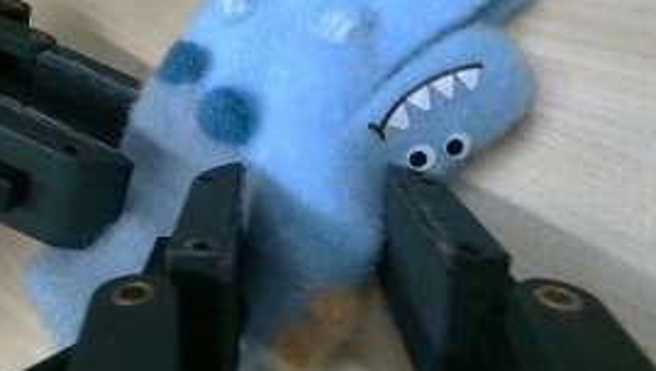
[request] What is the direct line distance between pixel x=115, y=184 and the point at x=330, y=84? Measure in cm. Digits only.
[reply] 5.0
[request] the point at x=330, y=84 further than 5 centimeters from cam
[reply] yes
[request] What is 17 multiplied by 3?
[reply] 51
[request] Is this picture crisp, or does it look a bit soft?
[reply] It looks a bit soft, with fine details slightly blurred.
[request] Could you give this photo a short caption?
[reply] Black gripper around a fuzzy blue toothy-faced item
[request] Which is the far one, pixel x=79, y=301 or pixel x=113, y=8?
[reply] pixel x=113, y=8
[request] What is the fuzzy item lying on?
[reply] A pale, wood-look surface
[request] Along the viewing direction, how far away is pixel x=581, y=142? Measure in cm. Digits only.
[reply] 10.9
